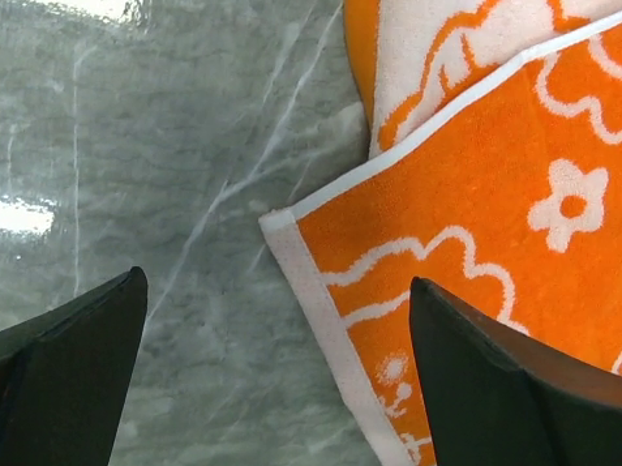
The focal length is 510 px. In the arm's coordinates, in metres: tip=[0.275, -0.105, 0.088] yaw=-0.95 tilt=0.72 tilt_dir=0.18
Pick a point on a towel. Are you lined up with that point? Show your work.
Towel: at (531, 46)
Spot straight below the gripper: (222, 224)
Error right in the image: about 0.146 m
Error up in the image: about 0.077 m
Image right, in the arm's axes = (cos(yaw), sin(yaw)) = (cos(-0.95), sin(-0.95)) = (0.582, -0.813)
Image up, in the arm's axes = (-sin(yaw), cos(yaw)) = (0.813, 0.582)
Move = error right * image right + error up * image up = 0.146 * (0.582, -0.813) + 0.077 * (0.813, 0.582) = (0.148, -0.074) m
New position = tip + move = (0.275, -0.105) + (0.148, -0.074) = (0.423, -0.179) m
Length of the move = sqrt(0.148^2 + (-0.074)^2) = 0.165 m
Lined up (within 0.02 m)? 0.165 >= 0.02, so no
